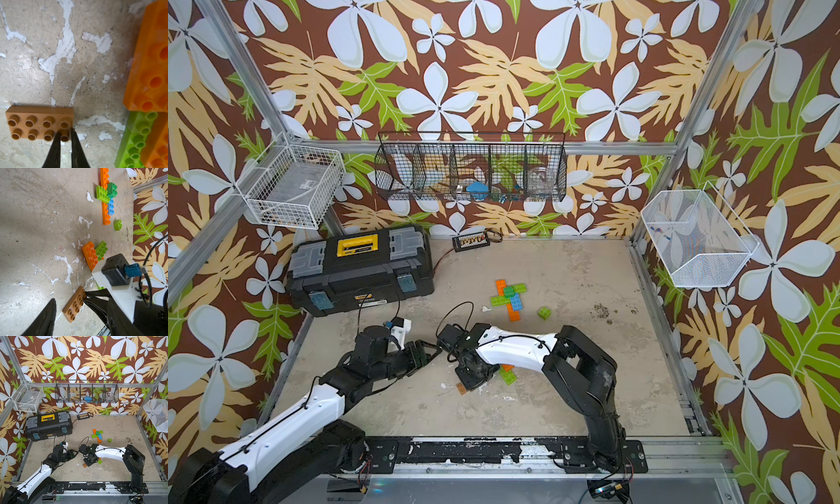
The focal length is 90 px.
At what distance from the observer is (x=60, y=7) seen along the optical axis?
2.47 inches

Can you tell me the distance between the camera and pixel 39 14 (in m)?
0.06

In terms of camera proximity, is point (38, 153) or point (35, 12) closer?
point (35, 12)

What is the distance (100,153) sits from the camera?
0.411ft

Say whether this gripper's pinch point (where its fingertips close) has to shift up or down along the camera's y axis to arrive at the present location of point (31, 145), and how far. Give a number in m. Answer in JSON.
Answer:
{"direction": "down", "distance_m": 0.022}

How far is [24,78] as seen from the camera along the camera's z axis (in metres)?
0.08

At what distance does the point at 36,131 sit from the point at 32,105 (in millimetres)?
24

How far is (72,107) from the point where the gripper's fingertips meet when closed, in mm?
30

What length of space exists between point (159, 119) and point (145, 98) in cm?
3.7

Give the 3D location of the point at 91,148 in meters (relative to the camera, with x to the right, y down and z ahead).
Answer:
(0.008, 0.074, 0.120)

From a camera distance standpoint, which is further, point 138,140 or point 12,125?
point 138,140

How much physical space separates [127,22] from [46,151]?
0.15 m

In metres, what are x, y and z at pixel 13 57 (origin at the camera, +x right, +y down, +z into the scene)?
(-0.058, -0.021, 0.068)

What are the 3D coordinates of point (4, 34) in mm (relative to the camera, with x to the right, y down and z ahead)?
(-61, -35, 61)

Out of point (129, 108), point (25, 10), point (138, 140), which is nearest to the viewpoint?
point (25, 10)

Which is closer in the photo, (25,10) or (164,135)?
(25,10)

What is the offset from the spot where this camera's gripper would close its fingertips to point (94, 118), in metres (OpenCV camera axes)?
(0.029, -0.017, 0.009)

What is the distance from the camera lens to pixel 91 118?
103mm

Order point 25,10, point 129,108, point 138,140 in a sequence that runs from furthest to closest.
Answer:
point 138,140
point 129,108
point 25,10

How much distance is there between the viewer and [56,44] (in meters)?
0.07

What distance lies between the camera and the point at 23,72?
0.242 ft

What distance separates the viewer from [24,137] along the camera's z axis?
0.09m

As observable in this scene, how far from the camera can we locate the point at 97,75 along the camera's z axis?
85 millimetres

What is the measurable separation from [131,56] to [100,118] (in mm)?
60

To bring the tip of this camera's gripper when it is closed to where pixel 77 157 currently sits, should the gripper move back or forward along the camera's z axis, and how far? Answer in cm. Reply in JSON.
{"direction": "back", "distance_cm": 2.9}

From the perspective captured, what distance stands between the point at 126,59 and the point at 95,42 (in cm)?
2.9

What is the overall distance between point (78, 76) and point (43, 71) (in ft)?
0.10
